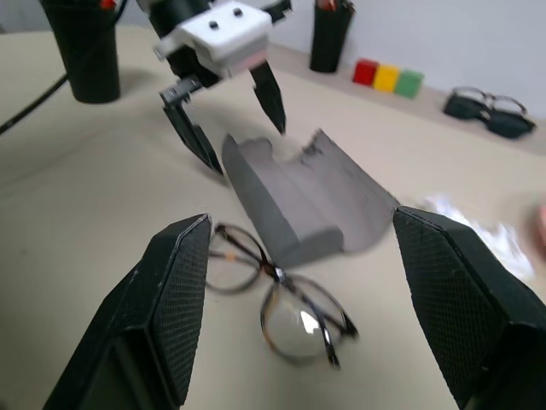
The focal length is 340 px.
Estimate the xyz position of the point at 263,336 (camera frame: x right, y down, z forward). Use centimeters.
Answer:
(-0.5, 8.4, 21.6)

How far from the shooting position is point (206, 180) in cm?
34.0

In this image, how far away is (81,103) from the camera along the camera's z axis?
445 mm

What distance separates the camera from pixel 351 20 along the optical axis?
642 mm

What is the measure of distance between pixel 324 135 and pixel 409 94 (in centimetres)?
32.8

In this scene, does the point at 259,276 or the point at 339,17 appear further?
the point at 339,17

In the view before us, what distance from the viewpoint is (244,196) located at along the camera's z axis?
0.300m

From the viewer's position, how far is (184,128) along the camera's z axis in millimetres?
291

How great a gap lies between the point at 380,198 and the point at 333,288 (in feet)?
0.371

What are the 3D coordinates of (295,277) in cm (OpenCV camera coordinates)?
(1.8, 5.4, 25.5)

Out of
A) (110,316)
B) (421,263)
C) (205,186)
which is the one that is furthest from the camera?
(205,186)

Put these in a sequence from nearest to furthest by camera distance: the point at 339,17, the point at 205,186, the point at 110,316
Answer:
the point at 110,316 → the point at 205,186 → the point at 339,17

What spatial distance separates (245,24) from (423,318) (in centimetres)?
20.7

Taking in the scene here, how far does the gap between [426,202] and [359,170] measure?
0.071m

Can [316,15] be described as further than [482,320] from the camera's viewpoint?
Yes

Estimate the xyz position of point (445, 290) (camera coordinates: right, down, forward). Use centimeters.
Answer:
(3.7, 1.8, 7.2)

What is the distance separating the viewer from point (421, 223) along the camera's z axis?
0.084 meters

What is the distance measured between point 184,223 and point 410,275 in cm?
6.3

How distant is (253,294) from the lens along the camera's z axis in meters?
0.241

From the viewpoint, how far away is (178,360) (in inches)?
2.74

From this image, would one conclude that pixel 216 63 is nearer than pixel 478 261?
No

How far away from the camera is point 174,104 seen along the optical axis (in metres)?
0.275

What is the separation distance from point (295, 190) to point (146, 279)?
27.1cm
